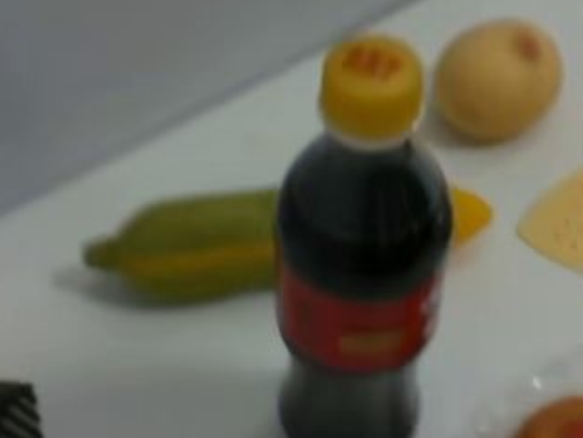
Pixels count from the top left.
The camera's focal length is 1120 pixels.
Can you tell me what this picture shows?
A blurry view of a bottle of dark drink with a yellow cap and a red label, standing on a white surface among a green and yellow item, a round tan item and a few partly visible things.
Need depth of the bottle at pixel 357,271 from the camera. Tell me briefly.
Approximately 348 mm.
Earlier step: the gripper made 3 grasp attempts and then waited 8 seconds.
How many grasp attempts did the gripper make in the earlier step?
The gripper made 3 grasp attempts.
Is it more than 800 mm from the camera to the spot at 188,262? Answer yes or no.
no
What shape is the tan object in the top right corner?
Round, slightly oval
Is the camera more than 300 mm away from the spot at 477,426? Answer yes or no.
yes
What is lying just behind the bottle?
A long green and yellow object
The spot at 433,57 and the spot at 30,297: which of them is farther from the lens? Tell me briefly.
My answer is the spot at 433,57.
